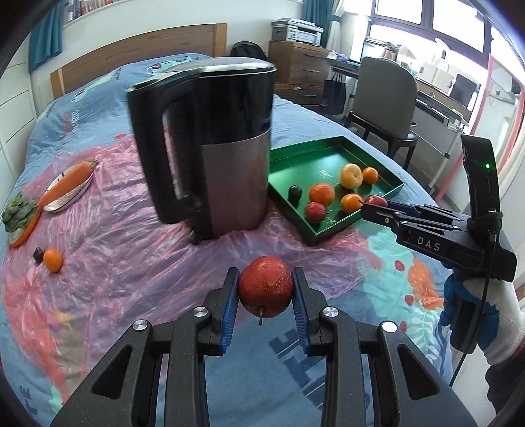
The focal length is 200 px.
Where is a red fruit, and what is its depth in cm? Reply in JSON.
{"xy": [265, 289], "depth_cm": 9.6}
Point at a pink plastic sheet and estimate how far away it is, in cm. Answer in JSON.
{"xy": [130, 267], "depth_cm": 24.3}
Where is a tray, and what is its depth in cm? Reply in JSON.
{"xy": [305, 165], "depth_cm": 43.3}
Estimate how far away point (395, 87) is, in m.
0.742
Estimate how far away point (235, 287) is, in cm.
10.2
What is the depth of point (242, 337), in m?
0.204
